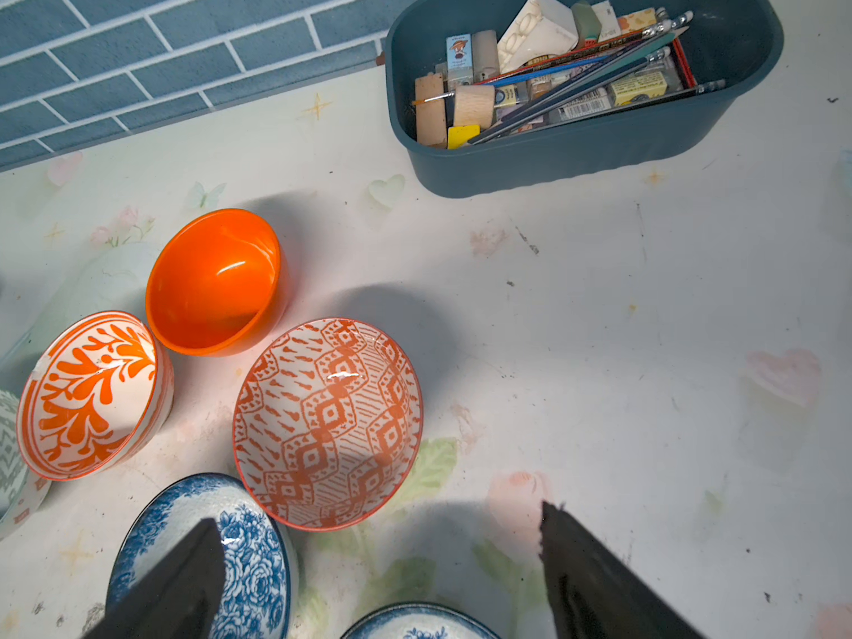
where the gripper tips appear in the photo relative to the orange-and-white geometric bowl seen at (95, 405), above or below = below
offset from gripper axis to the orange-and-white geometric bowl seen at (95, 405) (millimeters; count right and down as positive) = (-225, 111)
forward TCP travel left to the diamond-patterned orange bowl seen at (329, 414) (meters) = 0.153
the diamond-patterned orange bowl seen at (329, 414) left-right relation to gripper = left
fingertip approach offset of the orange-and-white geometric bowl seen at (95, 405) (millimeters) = 178
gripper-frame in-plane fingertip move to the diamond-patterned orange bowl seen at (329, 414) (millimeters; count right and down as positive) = (-33, 97)
